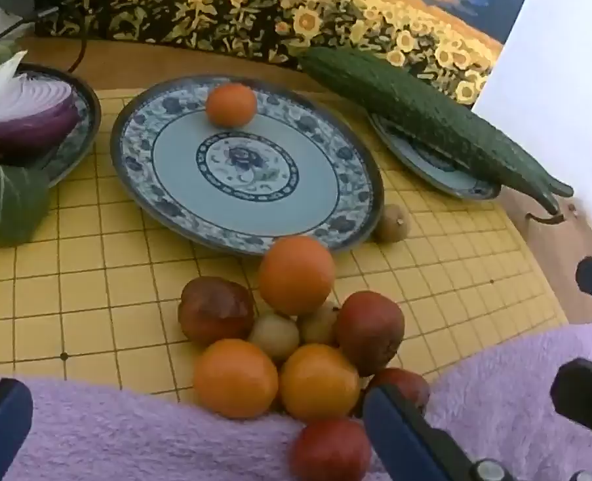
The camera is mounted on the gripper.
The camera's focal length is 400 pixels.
Operator: Who's closer to the camera, point (471, 406) or point (305, 2)?
Robot: Point (471, 406)
Operator: I need to know: is point (488, 230) nearer the camera than point (77, 246) is?
Robot: No
Operator: In this picture, how far from the camera is point (351, 330)?
Robot: 16.0 cm
Operator: Depth of point (138, 48) from the viewer?
Robot: 34.7 cm
Operator: Camera distance of point (470, 227)?
Robot: 31.5 cm
Operator: From point (488, 230), how far is point (138, 48)?
Robot: 36.7 cm
Operator: What is the direct line distance between point (470, 227) and point (351, 330)?
Robot: 20.5 cm
